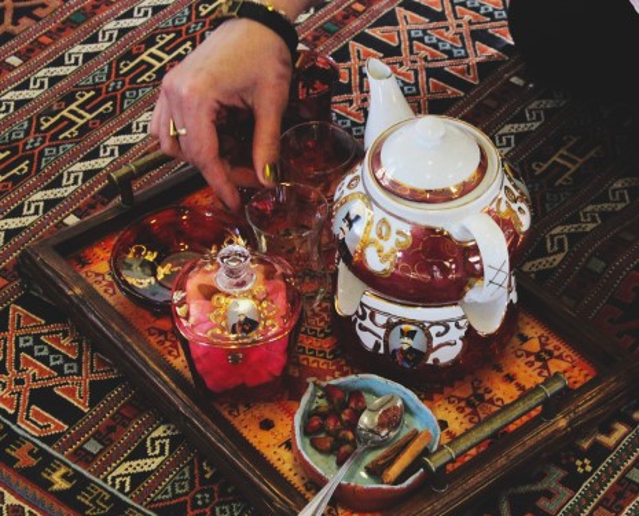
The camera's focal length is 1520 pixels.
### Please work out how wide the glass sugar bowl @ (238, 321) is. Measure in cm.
The glass sugar bowl @ (238, 321) has a width of 8.3 centimetres.

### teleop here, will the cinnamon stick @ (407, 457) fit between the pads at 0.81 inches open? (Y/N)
Y

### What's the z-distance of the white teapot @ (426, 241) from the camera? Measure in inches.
The camera is separated from the white teapot @ (426, 241) by 38.2 inches.

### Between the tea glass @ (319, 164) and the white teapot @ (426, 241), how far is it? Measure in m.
The distance from the white teapot @ (426, 241) to the tea glass @ (319, 164) is 0.197 metres.

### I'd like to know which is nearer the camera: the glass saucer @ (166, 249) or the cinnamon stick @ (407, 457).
In this photo, of the glass saucer @ (166, 249) and the cinnamon stick @ (407, 457), the one closer to the camera is the cinnamon stick.

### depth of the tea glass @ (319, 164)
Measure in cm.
Along the camera's viewing axis, the tea glass @ (319, 164) is 114.5 centimetres out.

